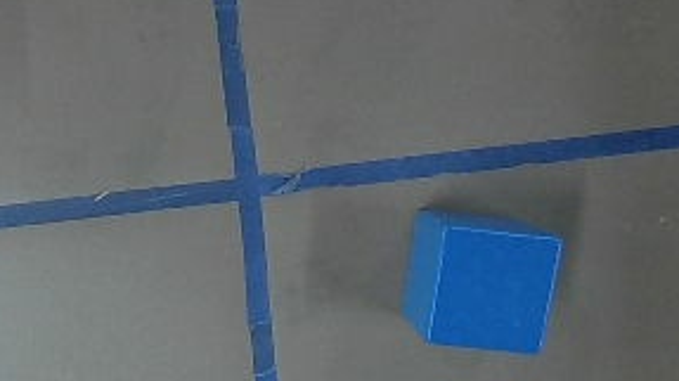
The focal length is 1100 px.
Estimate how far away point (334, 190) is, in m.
0.487
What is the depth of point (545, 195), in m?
0.490
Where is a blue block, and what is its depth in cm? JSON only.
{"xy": [481, 278], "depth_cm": 44.7}
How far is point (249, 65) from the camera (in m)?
0.475
